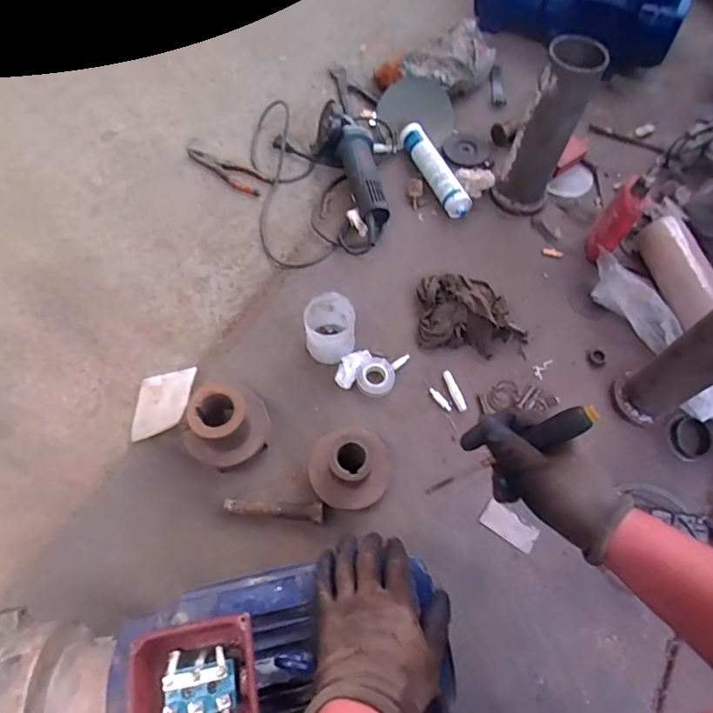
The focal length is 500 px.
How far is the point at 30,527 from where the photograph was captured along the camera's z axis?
72.3 cm

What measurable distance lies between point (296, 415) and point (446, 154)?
0.676m

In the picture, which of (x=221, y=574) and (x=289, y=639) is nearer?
(x=289, y=639)

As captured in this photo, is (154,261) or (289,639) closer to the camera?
(289,639)

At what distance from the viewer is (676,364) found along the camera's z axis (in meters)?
0.691

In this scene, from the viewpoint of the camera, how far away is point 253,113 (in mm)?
1143

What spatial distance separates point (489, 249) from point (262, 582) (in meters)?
0.719

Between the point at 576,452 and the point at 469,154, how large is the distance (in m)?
0.866

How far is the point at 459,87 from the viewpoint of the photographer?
118.8 cm

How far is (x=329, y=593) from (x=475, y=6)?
5.023ft

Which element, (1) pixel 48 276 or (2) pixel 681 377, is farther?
(1) pixel 48 276

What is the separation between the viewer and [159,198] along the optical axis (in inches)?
39.83

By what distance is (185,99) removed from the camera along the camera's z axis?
1166 millimetres

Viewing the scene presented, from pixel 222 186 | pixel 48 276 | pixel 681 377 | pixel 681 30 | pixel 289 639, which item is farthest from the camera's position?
pixel 681 30

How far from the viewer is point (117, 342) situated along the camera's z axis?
0.872 m

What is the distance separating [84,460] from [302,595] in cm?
43.9

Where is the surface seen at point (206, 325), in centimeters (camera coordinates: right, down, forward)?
(-26.5, -5.4, 88.8)

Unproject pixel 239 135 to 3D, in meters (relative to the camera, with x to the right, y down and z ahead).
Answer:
(-0.261, -0.494, 1.122)

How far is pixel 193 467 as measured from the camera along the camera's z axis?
29.15 inches

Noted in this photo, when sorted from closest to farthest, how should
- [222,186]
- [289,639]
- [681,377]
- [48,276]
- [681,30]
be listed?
[289,639], [681,377], [48,276], [222,186], [681,30]

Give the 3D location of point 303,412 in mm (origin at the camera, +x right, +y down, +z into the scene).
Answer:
(-83, 88, 791)

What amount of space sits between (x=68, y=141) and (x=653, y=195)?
1302 mm

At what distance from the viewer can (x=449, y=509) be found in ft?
2.428
